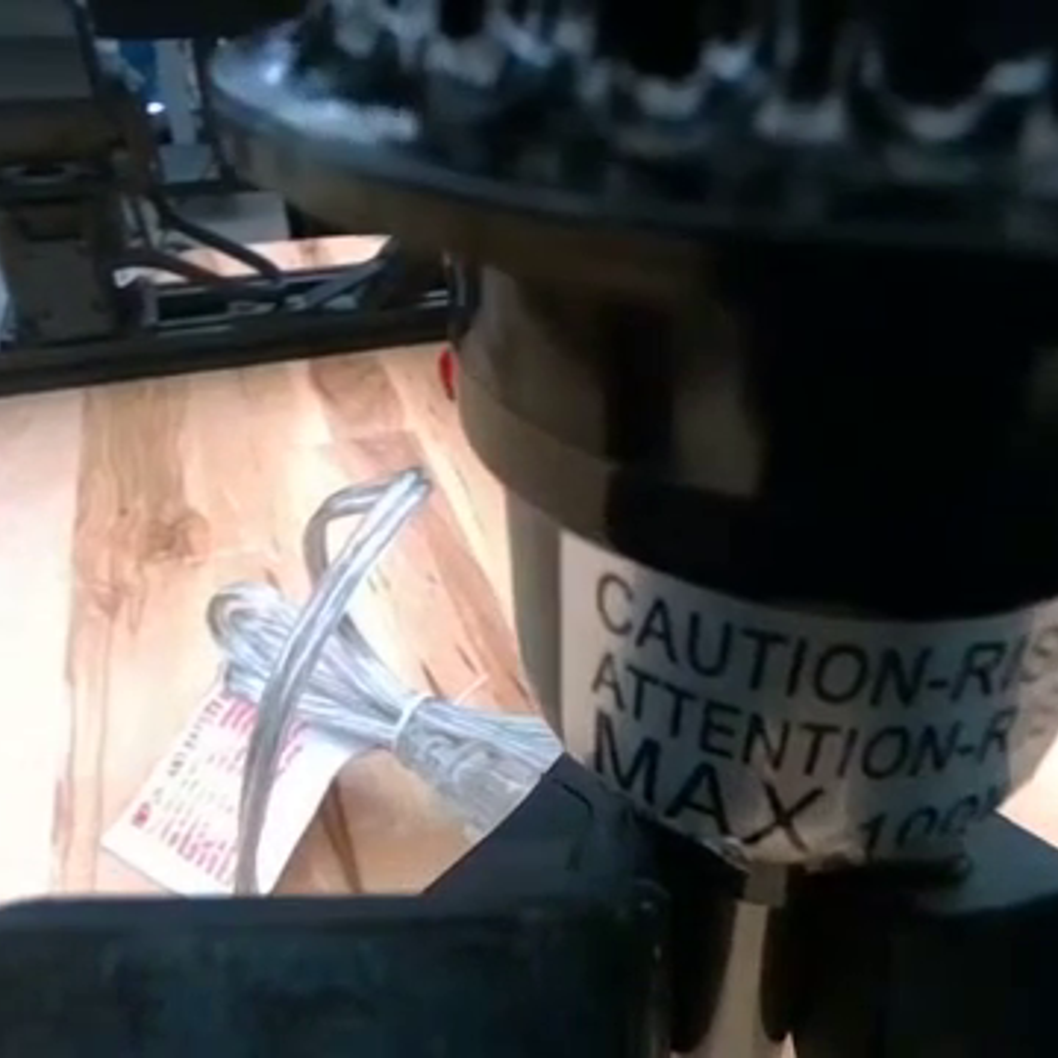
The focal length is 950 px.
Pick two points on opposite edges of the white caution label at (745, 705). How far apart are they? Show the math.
Real span ~ 3.4 cm
Edges: (562, 691), (1057, 731)
Apparent span = sqrt((1057 - 562)**2 + (731 - 691)**2) = 497 px
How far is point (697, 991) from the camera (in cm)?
7.5
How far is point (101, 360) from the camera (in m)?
0.41
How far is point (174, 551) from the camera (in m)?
0.32
